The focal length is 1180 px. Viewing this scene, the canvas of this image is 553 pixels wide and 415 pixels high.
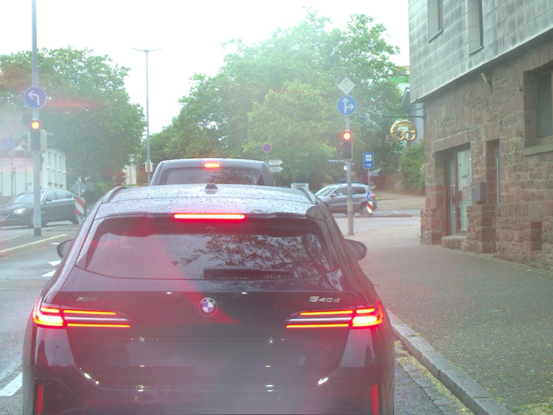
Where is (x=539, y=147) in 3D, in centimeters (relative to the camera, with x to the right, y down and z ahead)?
(422, -96, 1907)

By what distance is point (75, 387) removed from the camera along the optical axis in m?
5.31

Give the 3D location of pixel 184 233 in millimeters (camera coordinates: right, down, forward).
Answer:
(-416, 117, 5324)

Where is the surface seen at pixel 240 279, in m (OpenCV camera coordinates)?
(-0.16, 0.32, 5.24)

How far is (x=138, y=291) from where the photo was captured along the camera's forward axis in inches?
209

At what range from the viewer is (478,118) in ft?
74.8

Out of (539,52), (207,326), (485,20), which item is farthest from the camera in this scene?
(485,20)

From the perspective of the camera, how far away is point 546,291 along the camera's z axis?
49.5 ft

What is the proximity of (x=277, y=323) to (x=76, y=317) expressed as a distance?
2.97 feet

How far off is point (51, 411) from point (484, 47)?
56.9ft

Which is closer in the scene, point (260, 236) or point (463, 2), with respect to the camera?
point (260, 236)

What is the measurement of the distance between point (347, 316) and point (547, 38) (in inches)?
515

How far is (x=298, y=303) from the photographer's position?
210 inches

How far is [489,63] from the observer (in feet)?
68.9

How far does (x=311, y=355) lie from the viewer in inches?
209

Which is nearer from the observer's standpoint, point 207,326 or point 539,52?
point 207,326

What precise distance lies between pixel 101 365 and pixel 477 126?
1827 centimetres

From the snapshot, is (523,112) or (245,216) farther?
(523,112)

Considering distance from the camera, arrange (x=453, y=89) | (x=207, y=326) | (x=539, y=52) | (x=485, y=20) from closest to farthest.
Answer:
(x=207, y=326)
(x=539, y=52)
(x=485, y=20)
(x=453, y=89)

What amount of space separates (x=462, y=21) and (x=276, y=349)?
18.3m

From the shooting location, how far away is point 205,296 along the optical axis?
528 centimetres

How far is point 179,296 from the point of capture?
208 inches

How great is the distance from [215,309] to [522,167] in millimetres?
15358
